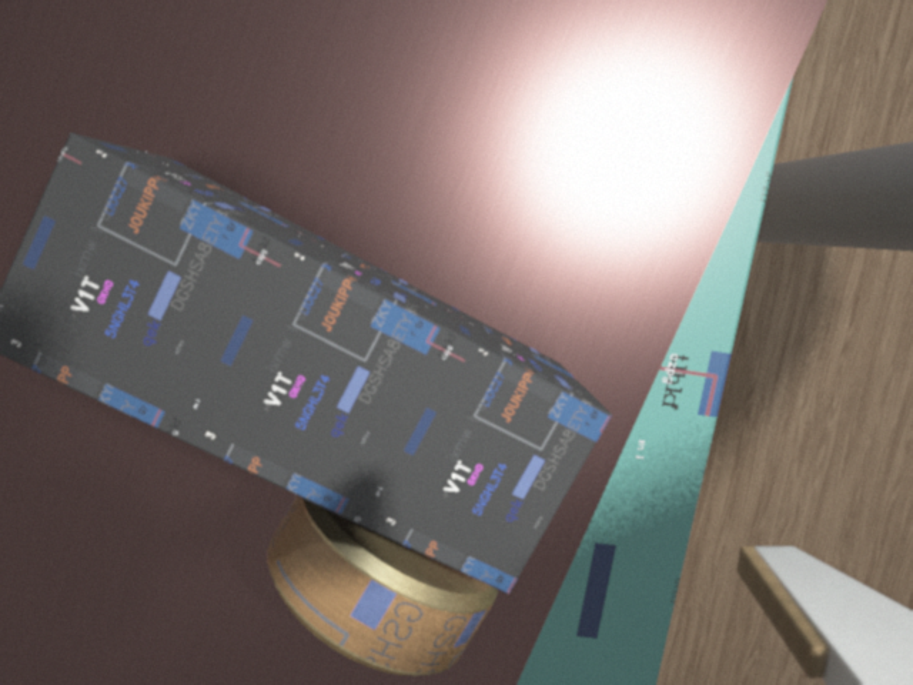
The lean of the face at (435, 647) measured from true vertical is 57°.
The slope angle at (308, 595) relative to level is 35°.
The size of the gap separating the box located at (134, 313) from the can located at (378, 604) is 9 mm.
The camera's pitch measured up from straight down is 10°.
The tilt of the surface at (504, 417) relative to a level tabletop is 0°.
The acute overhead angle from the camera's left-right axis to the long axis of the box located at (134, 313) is 28°.
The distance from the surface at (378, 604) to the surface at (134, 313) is 119 mm.
